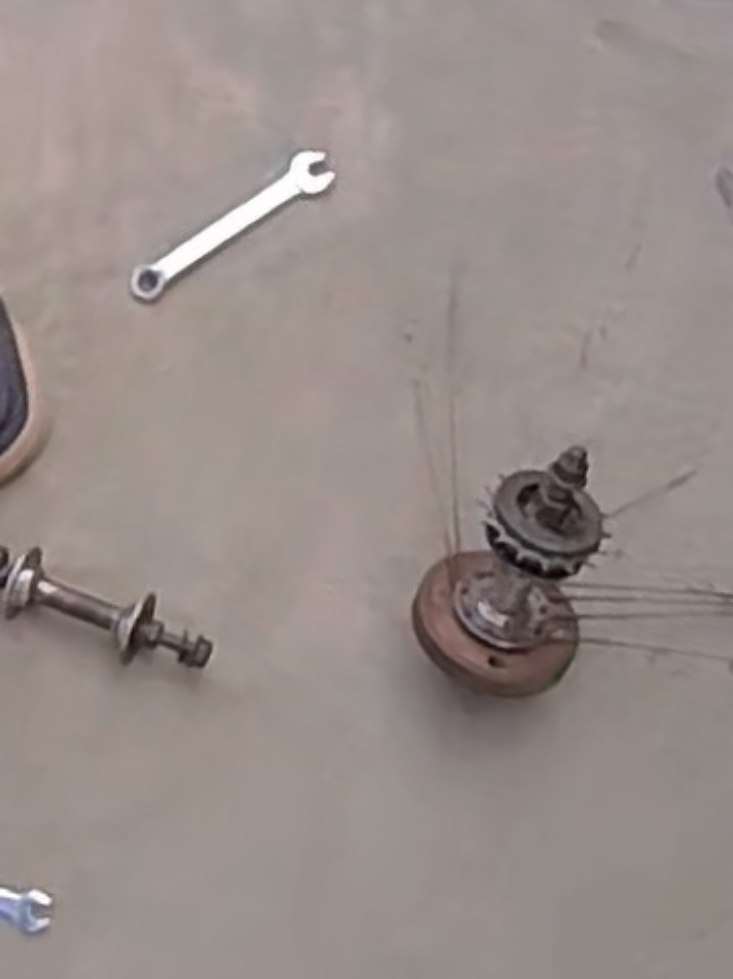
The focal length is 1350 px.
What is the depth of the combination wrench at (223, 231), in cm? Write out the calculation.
Edge pixels: (129, 290), (330, 162)
Real size across the view ≈ 14.4 cm
Size in pixels = sqrt((330 - 129)^2 + (290 - 162)^2) = 238 px
Distance from the camera = focal length * real size / size in pixels = 1350 * 14.4 / 238 = 81.7 cm
